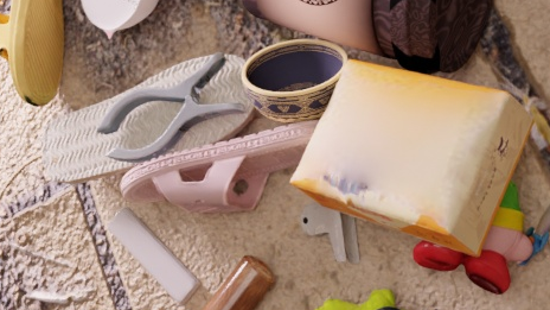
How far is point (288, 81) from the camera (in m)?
1.12
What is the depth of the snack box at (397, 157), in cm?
104.0
